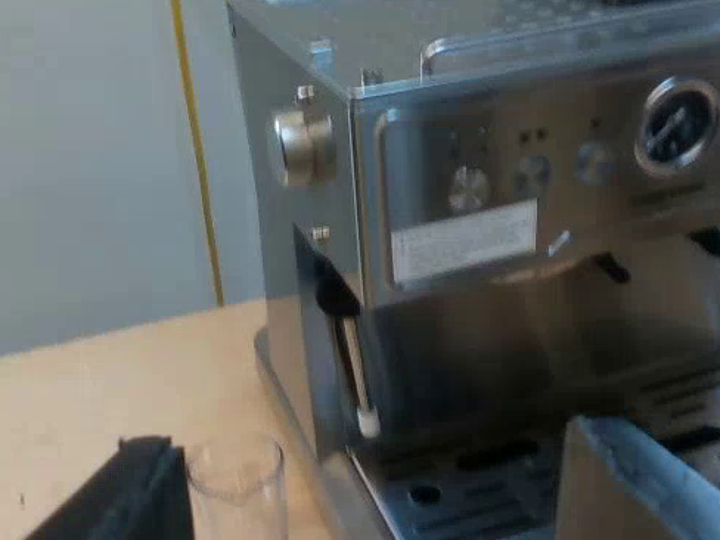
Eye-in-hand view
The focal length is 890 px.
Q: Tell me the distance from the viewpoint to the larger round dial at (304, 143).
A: 0.417 m
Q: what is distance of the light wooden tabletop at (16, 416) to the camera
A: 0.711 m
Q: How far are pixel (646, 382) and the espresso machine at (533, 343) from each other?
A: 0.092 m
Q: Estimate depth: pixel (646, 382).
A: 0.608 m
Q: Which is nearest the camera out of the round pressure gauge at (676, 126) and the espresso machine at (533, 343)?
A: the round pressure gauge
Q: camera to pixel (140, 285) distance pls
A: 1.212 m
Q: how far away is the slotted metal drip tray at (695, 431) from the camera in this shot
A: 0.562 m
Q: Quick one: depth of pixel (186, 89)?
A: 1.089 m
